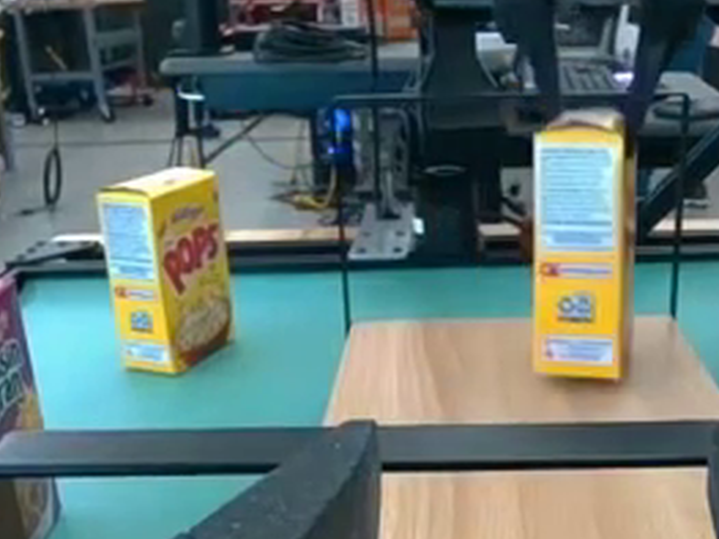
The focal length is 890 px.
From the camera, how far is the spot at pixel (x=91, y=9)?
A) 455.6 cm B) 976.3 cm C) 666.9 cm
A)

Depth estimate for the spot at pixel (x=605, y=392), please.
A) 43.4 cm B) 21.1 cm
A)

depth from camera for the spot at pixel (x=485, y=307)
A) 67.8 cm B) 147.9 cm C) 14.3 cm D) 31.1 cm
A)

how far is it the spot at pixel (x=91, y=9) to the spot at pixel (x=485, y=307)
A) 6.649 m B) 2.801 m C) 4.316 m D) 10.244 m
C)

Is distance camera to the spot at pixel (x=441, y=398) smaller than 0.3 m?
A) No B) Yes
A)

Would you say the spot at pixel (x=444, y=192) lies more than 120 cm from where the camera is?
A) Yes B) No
B)

